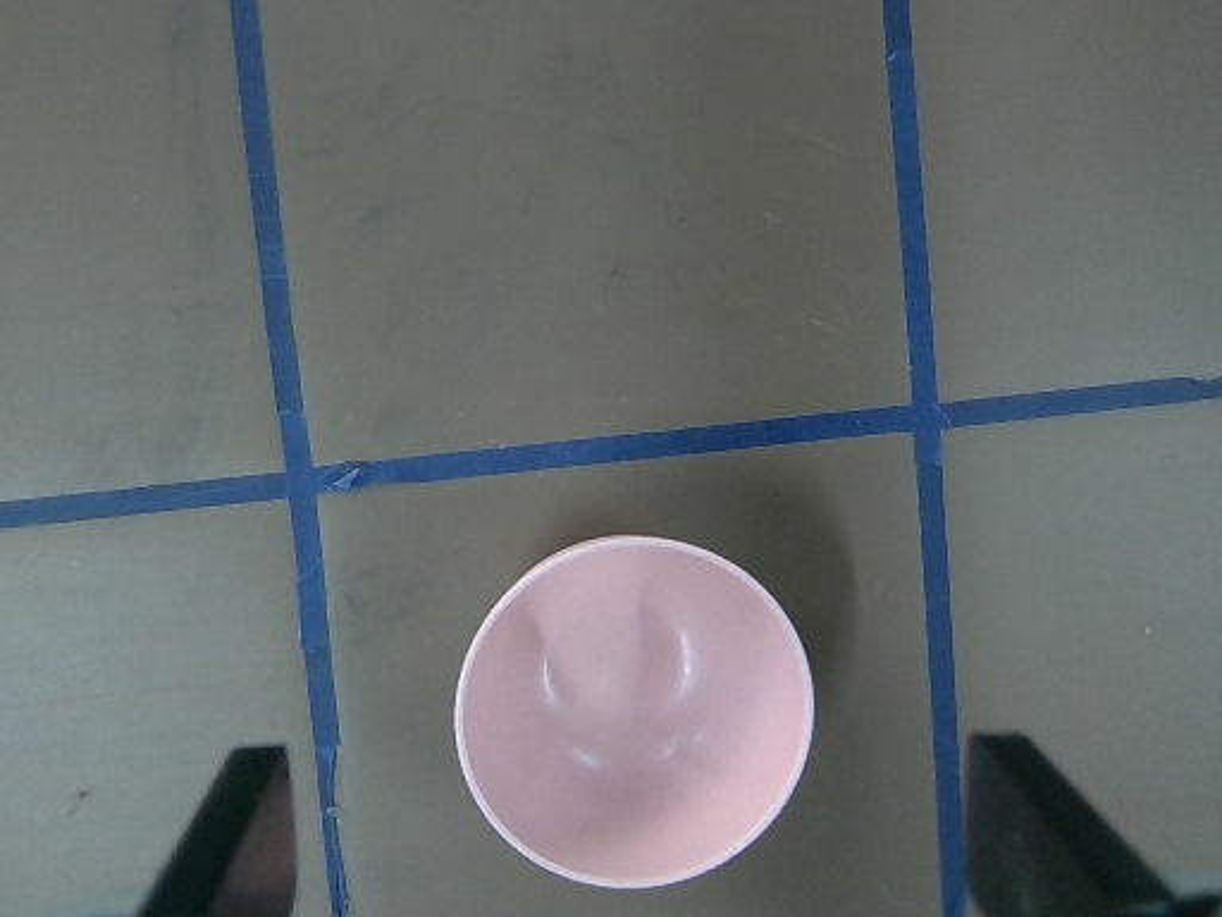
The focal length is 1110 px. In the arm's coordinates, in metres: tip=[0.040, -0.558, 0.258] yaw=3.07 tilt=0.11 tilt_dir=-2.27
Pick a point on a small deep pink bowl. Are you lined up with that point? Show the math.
Small deep pink bowl: at (633, 696)
Where the gripper would land: (536, 510)
Error right in the image ≈ 0.036 m
Error up in the image ≈ -0.072 m
Image right, in the arm's axes = (cos(yaw), sin(yaw)) = (cos(3.07), sin(3.07)) = (-0.997, 0.072)
Image up, in the arm's axes = (-sin(yaw), cos(yaw)) = (-0.072, -0.997)
Move = error right · image right + error up · image up = 0.036 · (-0.997, 0.072) + (-0.072) · (-0.072, -0.997) = (-0.031, 0.074) m
Target = tip + move = (0.040, -0.558) + (-0.031, 0.074) = (0.009, -0.484) m
Length of the move = √((-0.031)² + 0.074²) = 0.080 m
Lined up (within 0.02 m)? 0.080 ≥ 0.02, so no
